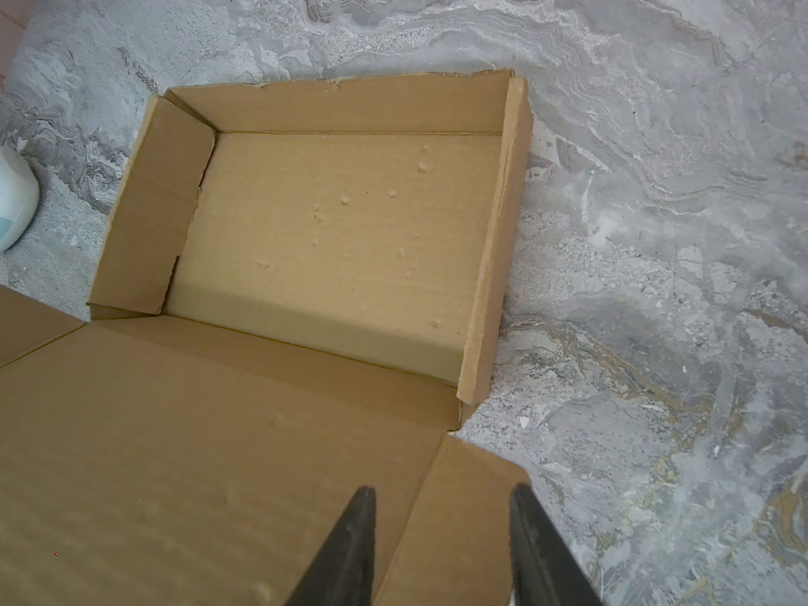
How do I get my jaws over to the tray near <338, 231>? Need all three directions.
Options: left: 7cm; up: 0cm; forward: 20cm | right: 7cm; up: 0cm; forward: 20cm

left: 7cm; up: 0cm; forward: 20cm

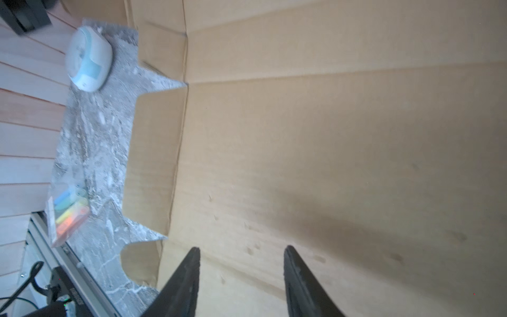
How do I get my jaws over to the box near <301, 123>? Need all three directions.
Options: left: 5cm; down: 4cm; forward: 8cm | left: 5cm; up: 4cm; forward: 8cm | right: 5cm; up: 4cm; forward: 8cm | right: 5cm; down: 4cm; forward: 8cm

right: 5cm; up: 4cm; forward: 8cm

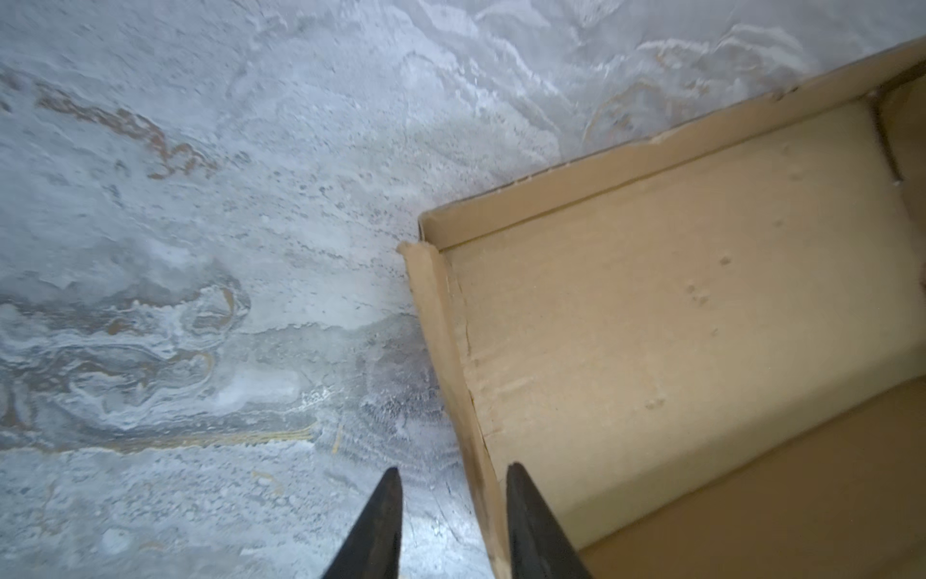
How do I get my jaws over to the open tray near <676, 300>? Need all three directions.
Options: right: 12cm; up: 1cm; forward: 9cm | left: 12cm; up: 1cm; forward: 9cm

right: 12cm; up: 1cm; forward: 9cm

